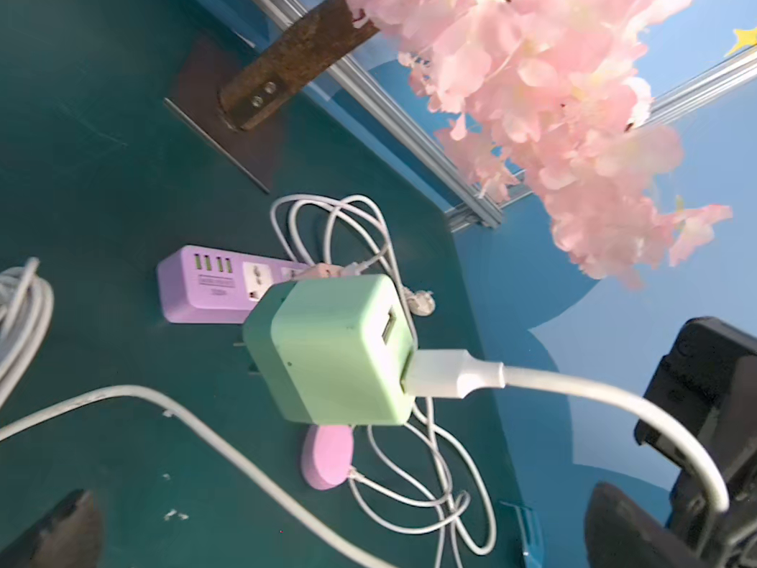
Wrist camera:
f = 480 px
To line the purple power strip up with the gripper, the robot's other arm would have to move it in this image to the right.
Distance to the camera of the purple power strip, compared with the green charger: farther.
